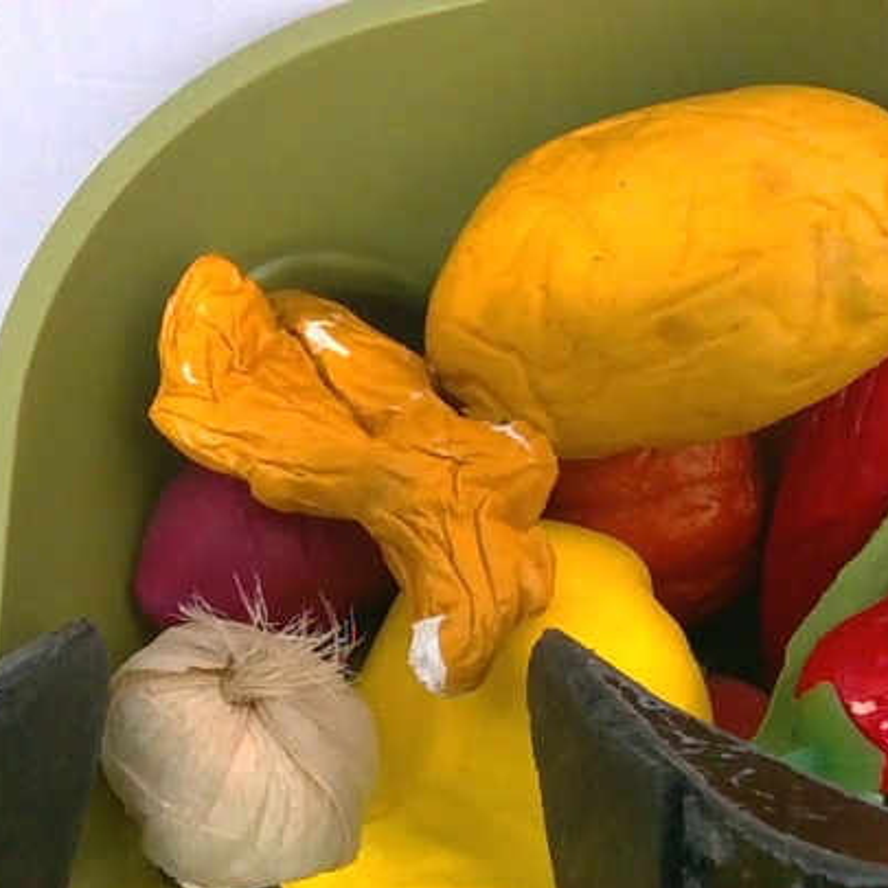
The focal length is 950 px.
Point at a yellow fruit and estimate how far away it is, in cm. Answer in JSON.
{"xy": [704, 257], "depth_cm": 14.6}
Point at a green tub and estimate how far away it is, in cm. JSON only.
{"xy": [310, 165], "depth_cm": 17.1}
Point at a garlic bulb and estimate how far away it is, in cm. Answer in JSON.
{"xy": [240, 740], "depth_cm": 14.2}
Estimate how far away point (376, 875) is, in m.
0.167
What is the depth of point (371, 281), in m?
0.197
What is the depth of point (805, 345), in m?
0.147
